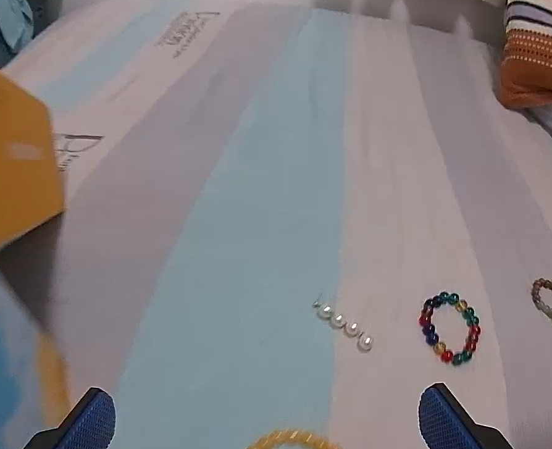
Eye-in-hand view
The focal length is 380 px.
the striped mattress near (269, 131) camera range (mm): 503
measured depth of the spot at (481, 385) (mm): 249
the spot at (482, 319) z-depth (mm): 296
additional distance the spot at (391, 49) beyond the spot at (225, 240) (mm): 438
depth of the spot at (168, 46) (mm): 747
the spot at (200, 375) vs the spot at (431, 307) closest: spot at (200, 375)
